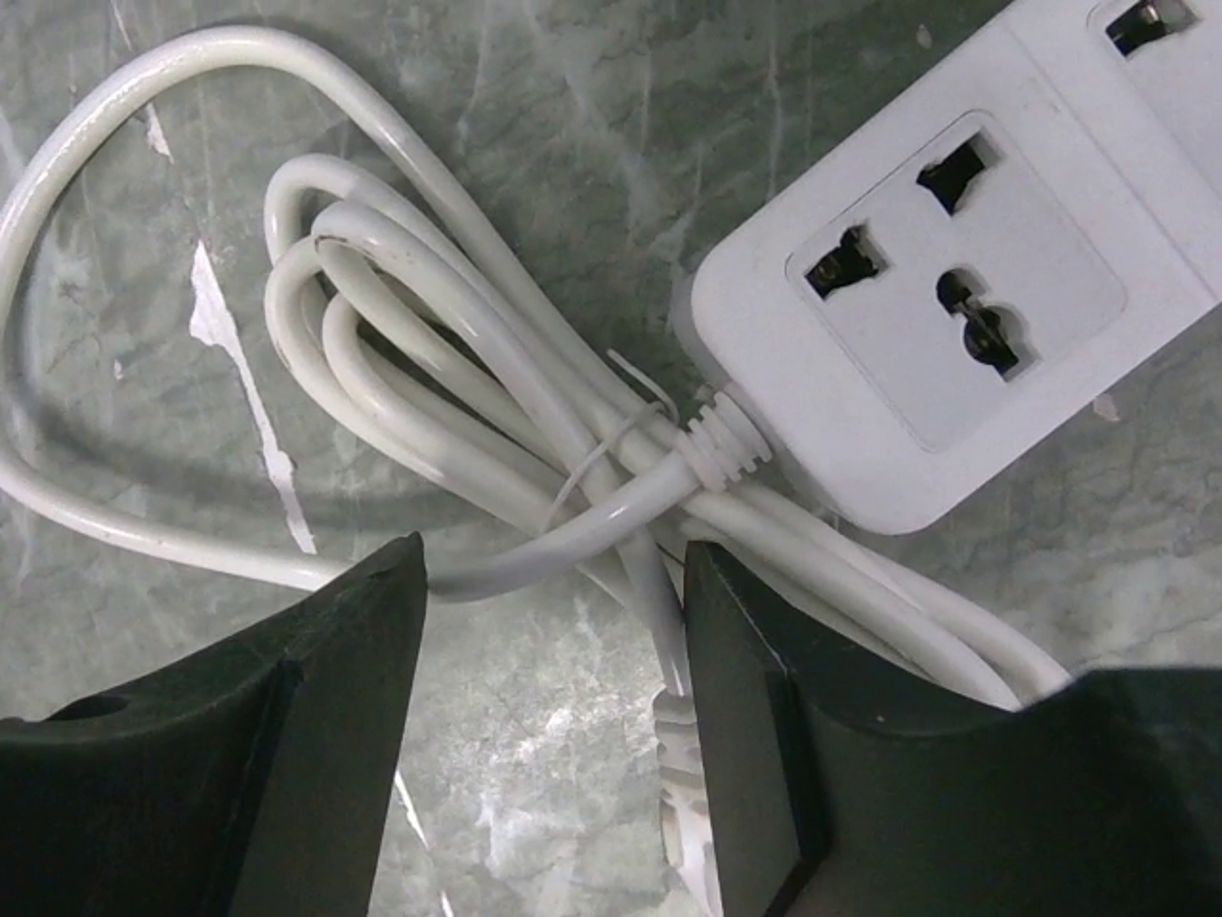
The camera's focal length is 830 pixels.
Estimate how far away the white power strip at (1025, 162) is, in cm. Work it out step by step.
Physical span ≈ 4.6 cm
Opposite edges: (947, 60), (1163, 344)
Span in pixels = √((1163 - 947)² + (344 - 60)²) = 357 px
Depth = focal length × physical span / span in pixels = 830 × 4.6 / 357 = 10.7 cm
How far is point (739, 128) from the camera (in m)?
0.154
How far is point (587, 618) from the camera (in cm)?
17.5
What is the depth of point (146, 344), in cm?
17.9
